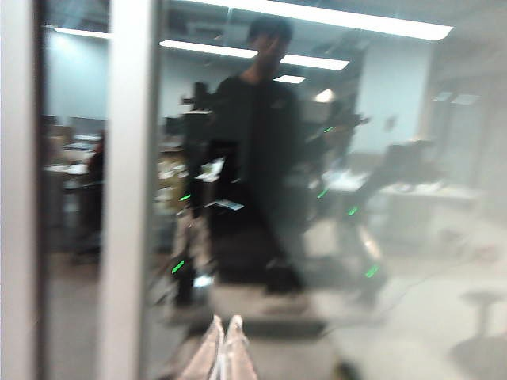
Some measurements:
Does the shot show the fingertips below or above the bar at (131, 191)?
In the shot, the fingertips are below the bar at (131, 191).
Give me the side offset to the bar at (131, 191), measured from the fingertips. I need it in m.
Maybe 0.130 m to the left.
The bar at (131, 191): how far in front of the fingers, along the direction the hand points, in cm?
That'd be 26.8 cm.
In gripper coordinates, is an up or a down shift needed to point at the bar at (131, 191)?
It's down.
